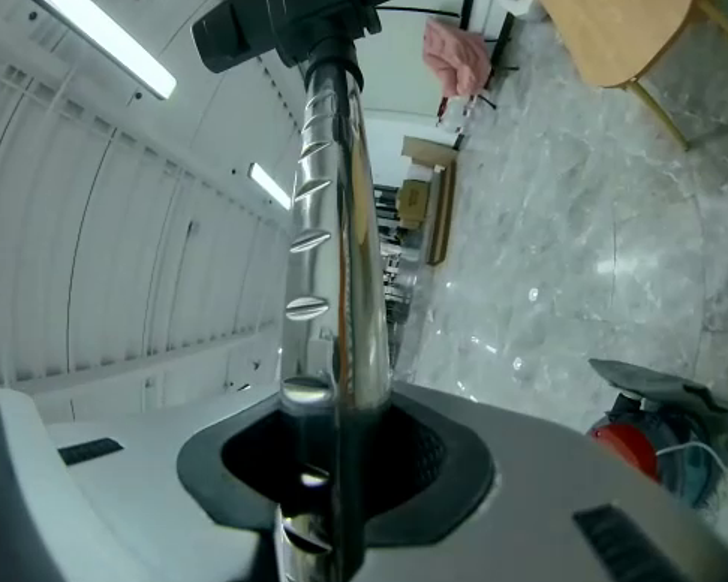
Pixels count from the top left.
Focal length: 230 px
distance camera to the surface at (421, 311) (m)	4.30
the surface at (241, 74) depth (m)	1.79
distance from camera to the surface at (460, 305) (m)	2.61
